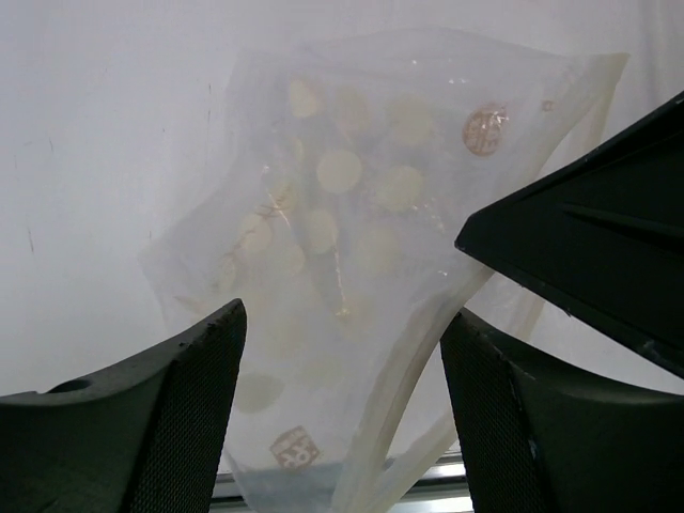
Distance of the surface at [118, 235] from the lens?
about 36 cm

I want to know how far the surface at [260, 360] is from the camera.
about 31 cm

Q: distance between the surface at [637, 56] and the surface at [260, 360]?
about 36 cm

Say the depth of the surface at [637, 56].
about 30 cm

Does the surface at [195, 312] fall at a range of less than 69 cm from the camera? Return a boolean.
true

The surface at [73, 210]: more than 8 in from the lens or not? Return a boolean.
true

